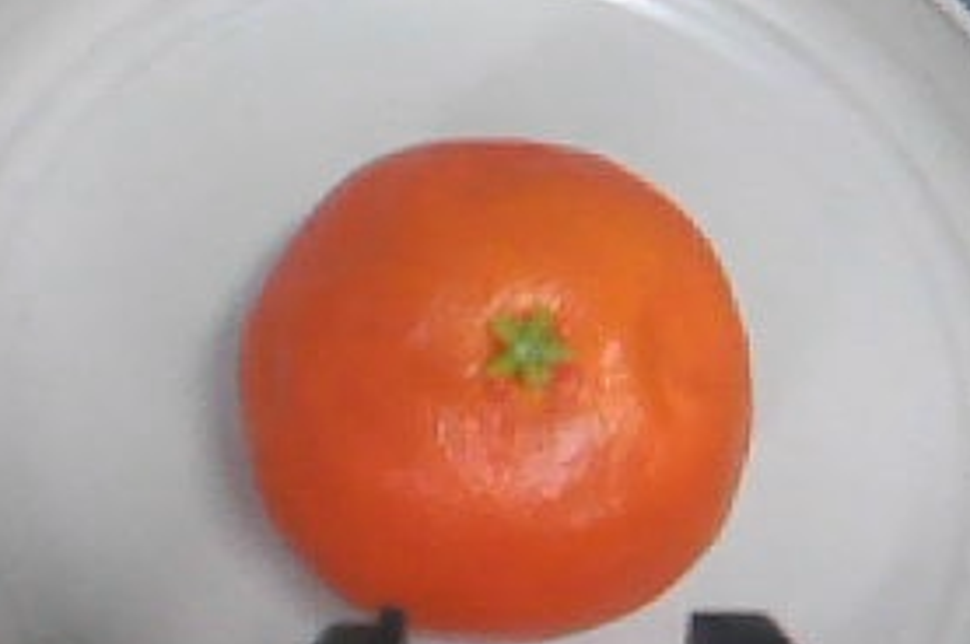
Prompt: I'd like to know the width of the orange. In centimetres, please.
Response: The breadth of the orange is about 7 centimetres.

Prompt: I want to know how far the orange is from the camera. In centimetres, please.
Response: In camera coordinates, the orange has a depth of 21 centimetres.

